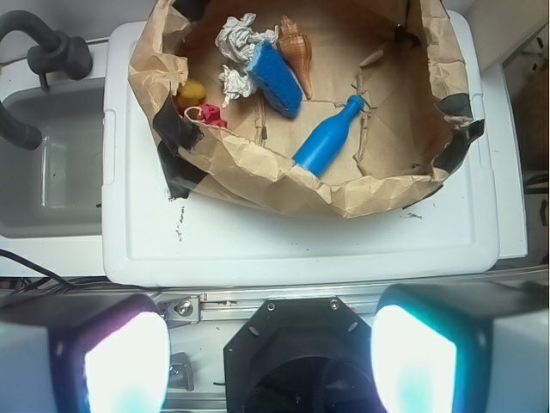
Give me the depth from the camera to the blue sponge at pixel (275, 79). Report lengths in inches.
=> The blue sponge at pixel (275, 79) sits about 9.8 inches away.
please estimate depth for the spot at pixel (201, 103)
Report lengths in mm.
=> 290 millimetres from the camera.
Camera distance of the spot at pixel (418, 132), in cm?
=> 26.8 centimetres.
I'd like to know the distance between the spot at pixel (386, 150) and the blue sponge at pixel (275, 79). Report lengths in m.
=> I get 0.130 metres.
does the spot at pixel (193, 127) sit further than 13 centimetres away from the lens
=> yes
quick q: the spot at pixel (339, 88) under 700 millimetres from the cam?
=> yes
